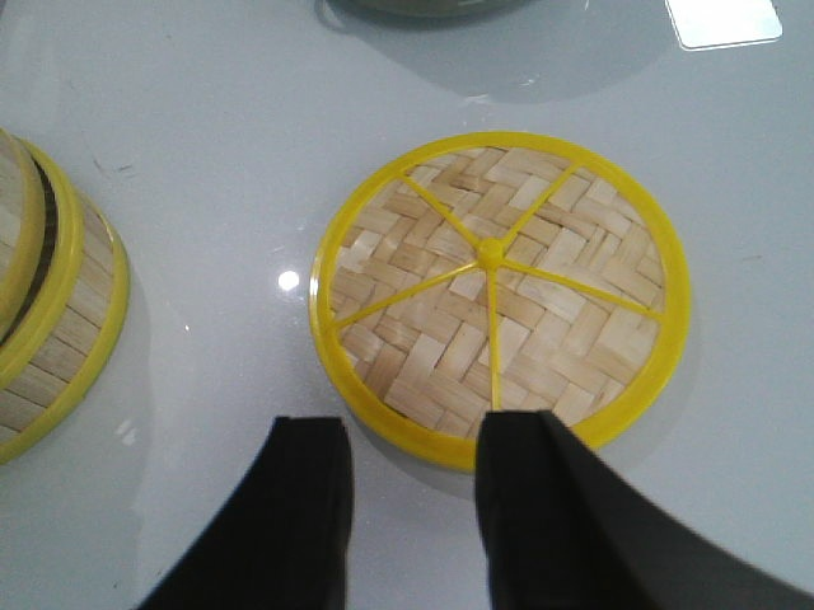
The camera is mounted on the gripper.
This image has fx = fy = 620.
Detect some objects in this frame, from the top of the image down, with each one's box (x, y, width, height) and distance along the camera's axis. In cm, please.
1. round woven bamboo lid: [310, 132, 379, 337]; 34.8 cm
2. woven bamboo steamer basket: [0, 142, 128, 321]; 35.5 cm

